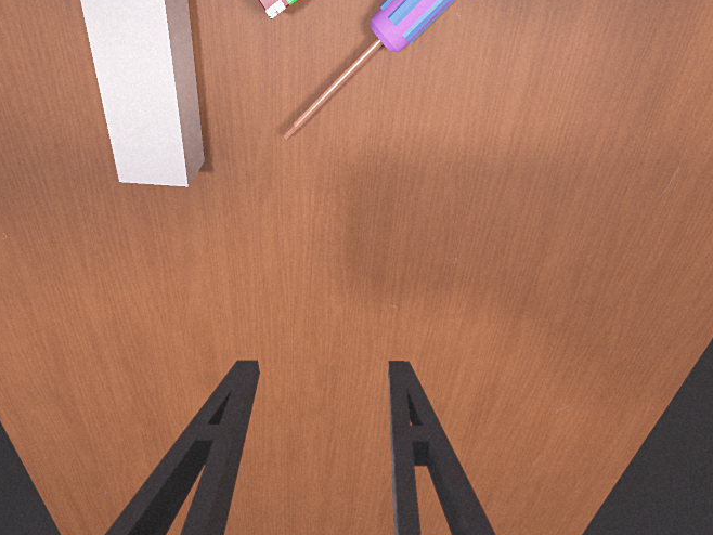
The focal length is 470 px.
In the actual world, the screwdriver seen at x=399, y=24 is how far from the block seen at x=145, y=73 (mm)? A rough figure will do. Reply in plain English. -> Best guess: 128 millimeters.
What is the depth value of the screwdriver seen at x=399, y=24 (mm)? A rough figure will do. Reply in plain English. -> The camera is 237 millimeters from the screwdriver seen at x=399, y=24.
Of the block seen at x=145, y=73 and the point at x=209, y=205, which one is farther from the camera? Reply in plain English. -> Looks like the point at x=209, y=205.
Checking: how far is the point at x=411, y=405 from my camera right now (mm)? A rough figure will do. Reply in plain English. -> Around 97 millimeters.
